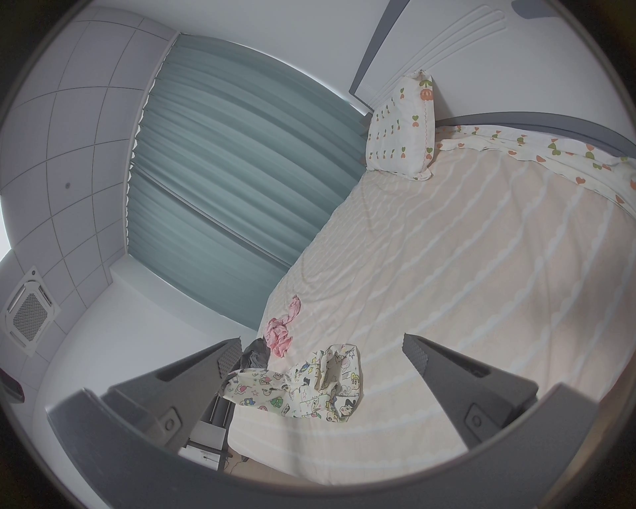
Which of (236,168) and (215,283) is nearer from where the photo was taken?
(236,168)

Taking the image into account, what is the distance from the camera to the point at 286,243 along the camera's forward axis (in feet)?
6.025

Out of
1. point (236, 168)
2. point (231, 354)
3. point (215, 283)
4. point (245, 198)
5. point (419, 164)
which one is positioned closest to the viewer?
point (231, 354)

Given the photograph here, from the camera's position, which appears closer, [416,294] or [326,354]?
[416,294]

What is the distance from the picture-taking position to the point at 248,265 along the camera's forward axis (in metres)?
2.006

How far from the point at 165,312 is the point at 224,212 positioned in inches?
76.09

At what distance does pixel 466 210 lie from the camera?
31.5 centimetres

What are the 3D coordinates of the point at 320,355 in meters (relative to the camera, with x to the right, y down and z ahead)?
(0.008, 0.275, 0.430)

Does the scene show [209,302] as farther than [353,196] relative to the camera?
Yes

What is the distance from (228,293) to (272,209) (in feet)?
4.845

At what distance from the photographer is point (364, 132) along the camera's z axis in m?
1.220

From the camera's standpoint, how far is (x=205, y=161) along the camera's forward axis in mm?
1394

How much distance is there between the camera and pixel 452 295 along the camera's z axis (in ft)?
0.868

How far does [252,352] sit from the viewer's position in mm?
881

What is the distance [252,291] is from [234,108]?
6.942 feet

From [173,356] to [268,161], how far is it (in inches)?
109.79

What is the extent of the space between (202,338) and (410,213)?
9.845 feet

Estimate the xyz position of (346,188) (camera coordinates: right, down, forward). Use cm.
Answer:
(26.9, -61.7, 152.5)

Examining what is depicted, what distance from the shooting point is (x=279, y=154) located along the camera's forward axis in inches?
54.00

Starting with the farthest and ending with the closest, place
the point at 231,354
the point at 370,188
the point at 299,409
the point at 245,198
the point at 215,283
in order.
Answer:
the point at 215,283, the point at 245,198, the point at 370,188, the point at 299,409, the point at 231,354

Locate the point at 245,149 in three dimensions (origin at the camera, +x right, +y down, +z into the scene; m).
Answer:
(-0.654, -0.959, 1.347)

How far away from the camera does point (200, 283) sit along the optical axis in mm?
2215

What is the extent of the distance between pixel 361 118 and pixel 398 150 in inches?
39.29
